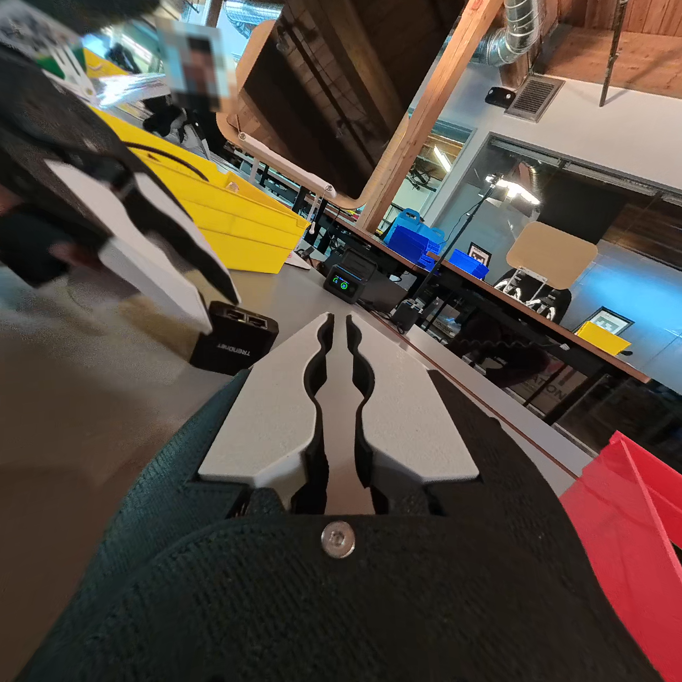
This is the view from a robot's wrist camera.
For the spot at (606,314) versus the spot at (617,114), the deeper object is the spot at (617,114).
Between the spot at (576,122) and the spot at (34,198), the one closer to the camera is the spot at (34,198).
Going straight from the spot at (617,114) to the spot at (627,155) covers 1.4 feet.
The distance from the camera to the spot at (627,155) is 9.2 feet.
The distance from the camera to the spot at (631,149) is 9.2 feet.
Measured from the camera, the spot at (475,315) is 5.7 feet away.
The vector from the spot at (631,149) to the spot at (606,314) has a length of 6.7 feet.
